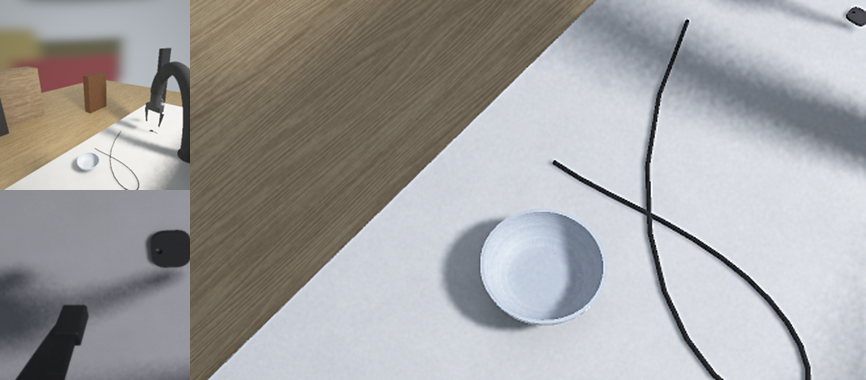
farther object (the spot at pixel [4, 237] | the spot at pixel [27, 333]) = spot at pixel [27, 333]
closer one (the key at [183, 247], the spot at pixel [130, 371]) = key at [183, 247]
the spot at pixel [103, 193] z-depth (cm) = 15.2
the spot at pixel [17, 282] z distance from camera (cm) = 20.2
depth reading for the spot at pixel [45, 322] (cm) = 22.2
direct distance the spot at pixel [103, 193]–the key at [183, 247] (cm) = 5.2
